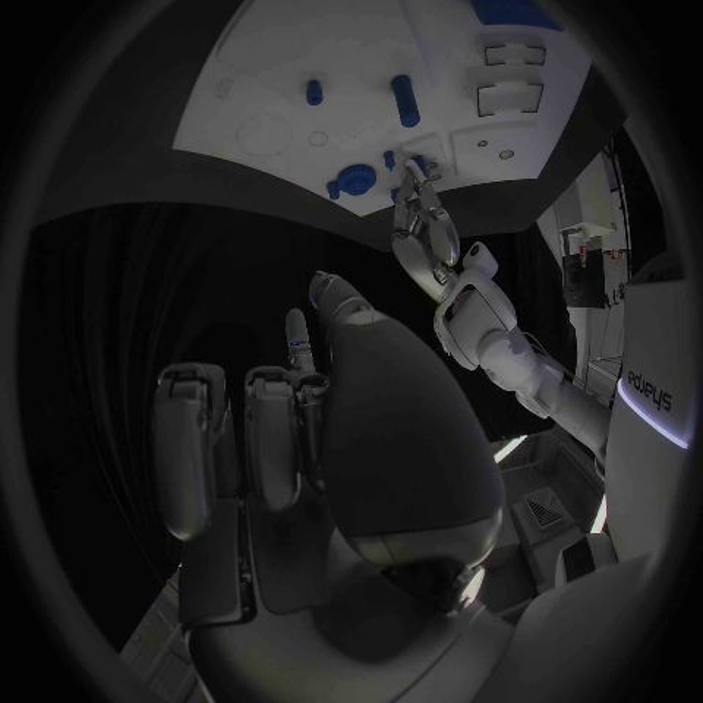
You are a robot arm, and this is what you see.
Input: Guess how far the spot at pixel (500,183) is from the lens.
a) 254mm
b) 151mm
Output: a
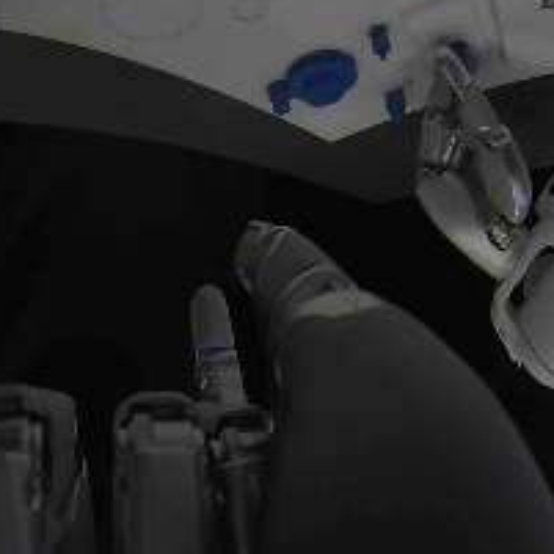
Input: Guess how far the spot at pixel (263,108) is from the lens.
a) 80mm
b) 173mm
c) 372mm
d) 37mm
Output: c
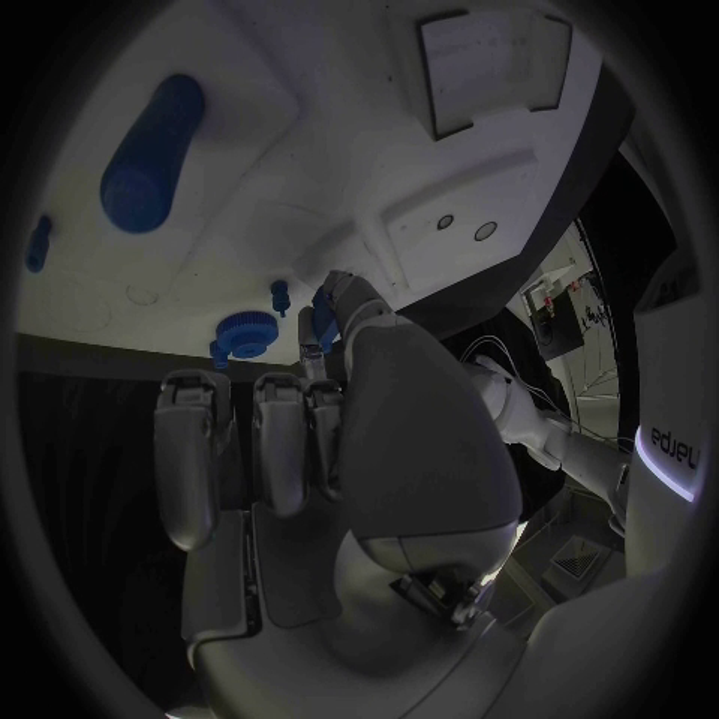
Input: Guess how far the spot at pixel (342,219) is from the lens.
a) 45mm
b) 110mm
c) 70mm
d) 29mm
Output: b
